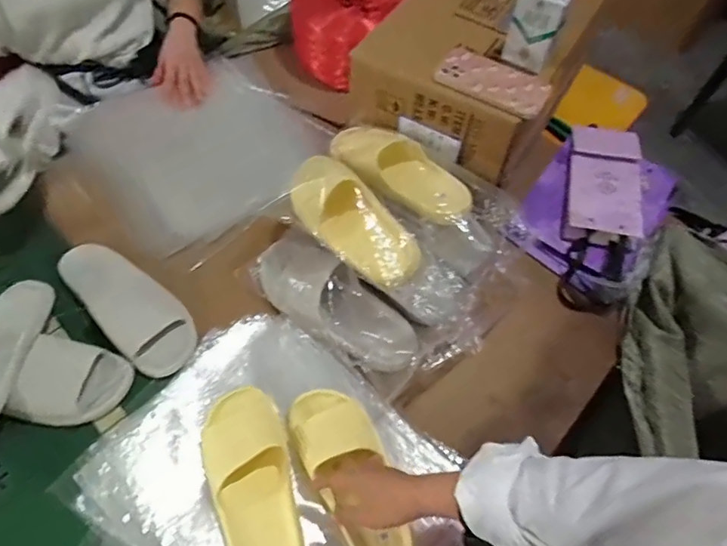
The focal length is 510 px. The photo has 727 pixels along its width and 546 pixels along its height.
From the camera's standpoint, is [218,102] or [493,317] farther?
[218,102]

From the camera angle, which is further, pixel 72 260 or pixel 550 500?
pixel 72 260

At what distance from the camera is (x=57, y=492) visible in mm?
647

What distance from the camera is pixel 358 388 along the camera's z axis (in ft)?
2.37

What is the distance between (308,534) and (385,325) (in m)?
0.29

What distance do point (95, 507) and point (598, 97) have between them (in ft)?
3.93

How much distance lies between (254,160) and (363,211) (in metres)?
0.48

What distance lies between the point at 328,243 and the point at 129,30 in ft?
2.36

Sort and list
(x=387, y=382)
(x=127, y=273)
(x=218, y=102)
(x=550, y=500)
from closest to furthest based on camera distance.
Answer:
(x=550, y=500)
(x=387, y=382)
(x=127, y=273)
(x=218, y=102)

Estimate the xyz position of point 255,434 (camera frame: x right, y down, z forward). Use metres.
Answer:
(-0.141, 0.212, 0.667)

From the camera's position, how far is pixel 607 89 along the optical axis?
1.10 m

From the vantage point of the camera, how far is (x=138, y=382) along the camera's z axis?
0.73m

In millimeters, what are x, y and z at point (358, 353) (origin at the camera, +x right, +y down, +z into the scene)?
(-8, 116, 737)

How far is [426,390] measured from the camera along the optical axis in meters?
0.75

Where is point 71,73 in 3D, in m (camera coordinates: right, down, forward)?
(-0.585, -0.399, 1.037)

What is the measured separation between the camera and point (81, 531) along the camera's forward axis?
2.074 feet

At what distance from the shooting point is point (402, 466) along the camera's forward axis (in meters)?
0.66

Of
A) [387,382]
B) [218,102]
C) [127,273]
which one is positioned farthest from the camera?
[218,102]

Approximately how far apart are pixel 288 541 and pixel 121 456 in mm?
233

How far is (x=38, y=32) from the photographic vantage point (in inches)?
38.80

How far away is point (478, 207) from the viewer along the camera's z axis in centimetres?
75.2

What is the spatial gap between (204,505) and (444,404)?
1.147 ft

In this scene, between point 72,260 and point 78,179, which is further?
point 78,179
